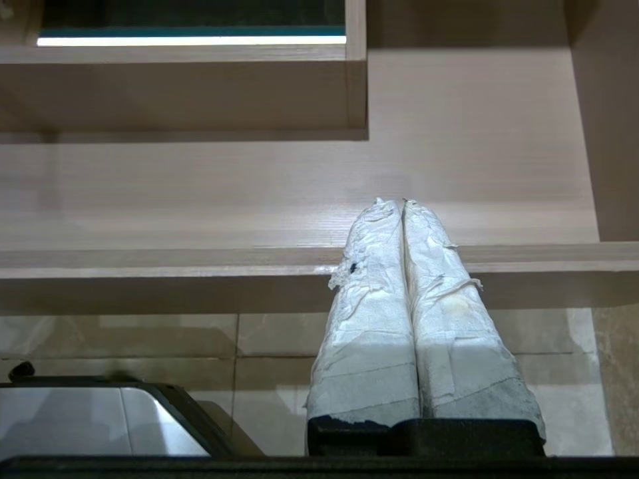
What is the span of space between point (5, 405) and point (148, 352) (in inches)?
9.55

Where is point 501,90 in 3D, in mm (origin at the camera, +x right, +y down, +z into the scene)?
(226, -185, 512)

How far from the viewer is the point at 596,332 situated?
2.067ft

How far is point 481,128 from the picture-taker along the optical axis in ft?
1.642

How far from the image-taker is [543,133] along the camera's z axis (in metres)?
0.494

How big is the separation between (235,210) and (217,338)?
10.94 inches

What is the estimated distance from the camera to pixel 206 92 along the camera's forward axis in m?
0.431

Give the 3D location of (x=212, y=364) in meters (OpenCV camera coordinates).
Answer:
(-0.164, 0.196, 0.688)

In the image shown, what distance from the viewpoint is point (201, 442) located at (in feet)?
1.519

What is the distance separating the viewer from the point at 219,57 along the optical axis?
37.9 cm

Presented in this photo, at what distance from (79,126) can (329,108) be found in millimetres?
291

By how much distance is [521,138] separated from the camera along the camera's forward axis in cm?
49.3

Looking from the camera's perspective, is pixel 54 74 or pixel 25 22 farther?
pixel 25 22

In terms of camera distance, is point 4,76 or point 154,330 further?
point 154,330

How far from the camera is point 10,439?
45.3 centimetres

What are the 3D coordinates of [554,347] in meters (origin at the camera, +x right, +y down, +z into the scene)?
(0.375, 0.173, 0.647)

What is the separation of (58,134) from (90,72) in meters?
0.168

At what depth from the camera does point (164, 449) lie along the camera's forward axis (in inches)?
17.96

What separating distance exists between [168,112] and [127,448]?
0.351 m

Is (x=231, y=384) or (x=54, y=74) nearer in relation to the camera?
(x=54, y=74)

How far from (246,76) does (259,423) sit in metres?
0.502
